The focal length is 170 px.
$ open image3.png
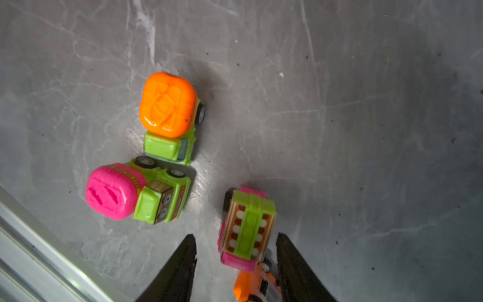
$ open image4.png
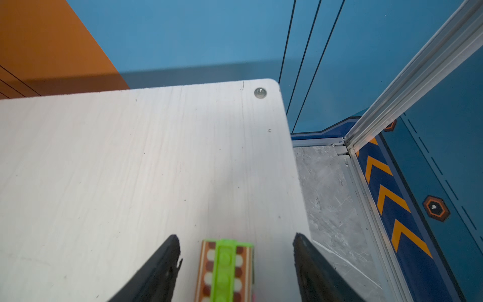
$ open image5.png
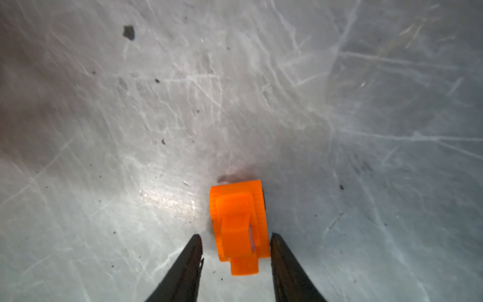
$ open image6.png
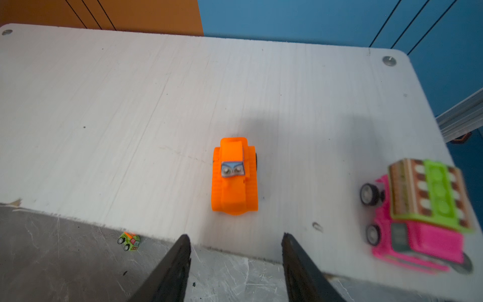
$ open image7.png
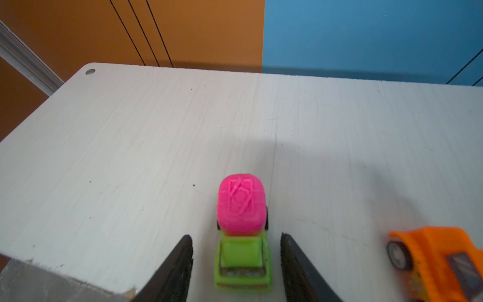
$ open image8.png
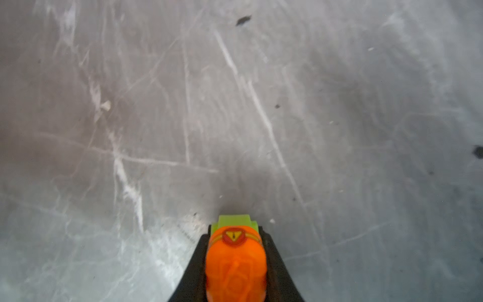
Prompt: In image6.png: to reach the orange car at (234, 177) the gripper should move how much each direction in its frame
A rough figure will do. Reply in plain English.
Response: The fingertips will meet the orange car at (234, 177) after a gripper-frame move of 0.00 m right, 0.03 m up and 0.02 m forward.

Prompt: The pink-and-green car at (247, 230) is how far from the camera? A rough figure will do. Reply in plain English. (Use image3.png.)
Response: In camera coordinates, the pink-and-green car at (247, 230) has a depth of 0.09 m.

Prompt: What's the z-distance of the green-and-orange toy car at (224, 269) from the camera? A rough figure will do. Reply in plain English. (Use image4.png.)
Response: The distance between the camera and the green-and-orange toy car at (224, 269) comes out to 0.07 m.

